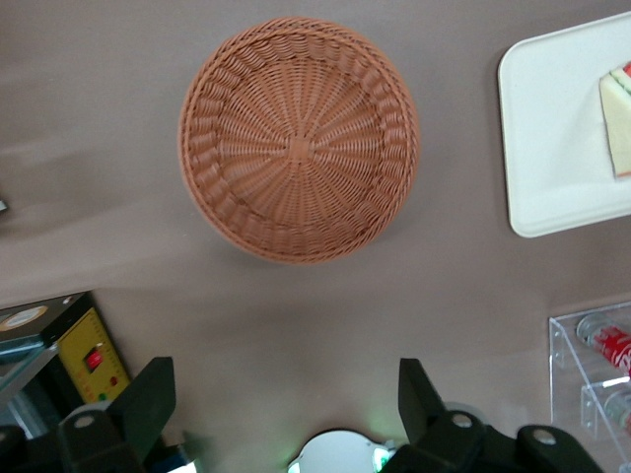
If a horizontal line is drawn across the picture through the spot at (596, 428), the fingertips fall above it.
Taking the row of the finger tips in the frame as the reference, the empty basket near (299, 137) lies above it.
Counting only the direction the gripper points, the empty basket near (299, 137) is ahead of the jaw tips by 14 in.
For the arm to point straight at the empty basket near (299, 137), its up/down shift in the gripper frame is 5 in up.
